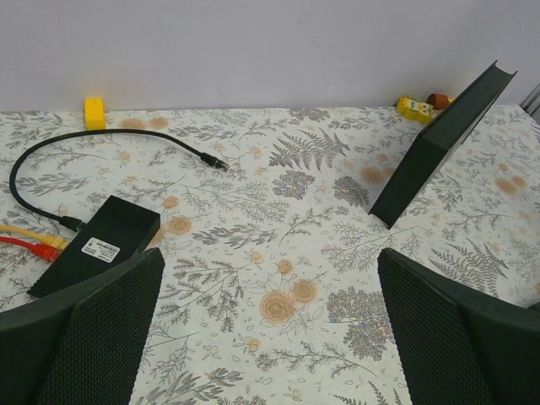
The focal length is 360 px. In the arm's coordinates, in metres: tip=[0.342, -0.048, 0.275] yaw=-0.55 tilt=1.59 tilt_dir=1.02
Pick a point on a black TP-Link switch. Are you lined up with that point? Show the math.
Black TP-Link switch: at (117, 234)
Spot straight below the gripper: (223, 403)
Offset right in the image ≈ -0.136 m
Offset up in the image ≈ 0.161 m
Image right, in the arm's axes = (cos(yaw), sin(yaw)) = (cos(-0.55), sin(-0.55)) = (0.853, -0.523)
Image up, in the arm's axes = (-sin(yaw), cos(yaw)) = (0.523, 0.853)
Move = offset right · image right + offset up · image up = -0.136 · (0.853, -0.523) + 0.161 · (0.523, 0.853) = (-0.032, 0.208) m
Target = tip + move = (0.342, -0.048) + (-0.032, 0.208) = (0.310, 0.160) m
Distance to move = √((-0.032)² + 0.208²) = 0.210 m
Lined up (within 0.02 m)? 0.210 ≥ 0.02, so no
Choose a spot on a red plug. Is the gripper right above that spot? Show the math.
Red plug: at (42, 251)
Spot straight below the gripper: (223, 403)
Offset right in the image ≈ -0.209 m
Offset up in the image ≈ 0.134 m
Image right, in the arm's axes = (cos(yaw), sin(yaw)) = (cos(-0.55), sin(-0.55)) = (0.853, -0.523)
Image up, in the arm's axes = (-sin(yaw), cos(yaw)) = (0.523, 0.853)
Move = offset right · image right + offset up · image up = -0.209 · (0.853, -0.523) + 0.134 · (0.523, 0.853) = (-0.108, 0.224) m
Target = tip + move = (0.342, -0.048) + (-0.108, 0.224) = (0.234, 0.176) m
Distance to move = √((-0.108)² + 0.224²) = 0.249 m
Lined up (within 0.02 m)? 0.249 ≥ 0.02, so no
